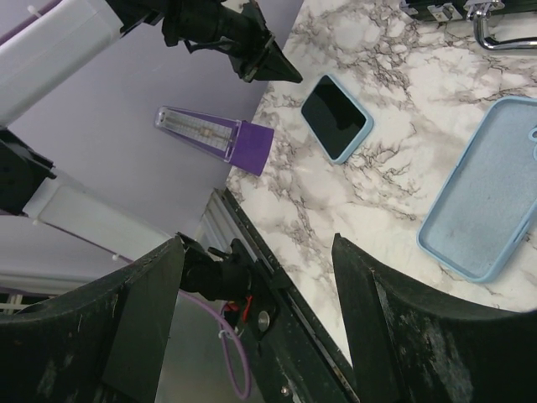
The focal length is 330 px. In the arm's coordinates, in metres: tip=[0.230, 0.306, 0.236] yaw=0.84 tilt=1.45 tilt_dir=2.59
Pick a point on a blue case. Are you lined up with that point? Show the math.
Blue case: at (483, 211)
Where the gripper would land if lowered vertically: (485, 300)
Offset right in the picture ≈ 0.021 m
Offset up in the picture ≈ 0.069 m
Picture right, in the arm's axes = (cos(yaw), sin(yaw)) = (cos(0.84), sin(0.84)) = (0.667, 0.745)
Picture up, in the arm's axes = (-sin(yaw), cos(yaw)) = (-0.745, 0.667)
Move = offset right · picture right + offset up · picture up = 0.021 · (0.667, 0.745) + 0.069 · (-0.745, 0.667) = (-0.037, 0.062) m
Target = tip + move = (0.230, 0.306) + (-0.037, 0.062) = (0.193, 0.368) m
Length of the move = √((-0.037)² + 0.062²) = 0.072 m
Lined up (within 0.02 m)? 0.072 ≥ 0.02, so no
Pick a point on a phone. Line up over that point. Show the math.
Phone: at (338, 121)
Where the gripper would land if lowered vertically: (485, 300)
Offset right in the picture ≈ -0.106 m
Offset up in the picture ≈ 0.253 m
Picture right, in the arm's axes = (cos(yaw), sin(yaw)) = (cos(0.84), sin(0.84)) = (0.667, 0.745)
Picture up, in the arm's axes = (-sin(yaw), cos(yaw)) = (-0.745, 0.667)
Move = offset right · picture right + offset up · picture up = -0.106 · (0.667, 0.745) + 0.253 · (-0.745, 0.667) = (-0.259, 0.090) m
Target = tip + move = (0.230, 0.306) + (-0.259, 0.090) = (-0.029, 0.396) m
Length of the move = √((-0.259)² + 0.090²) = 0.274 m
Lined up to begin with (within 0.02 m)? 0.274 ≥ 0.02, so no
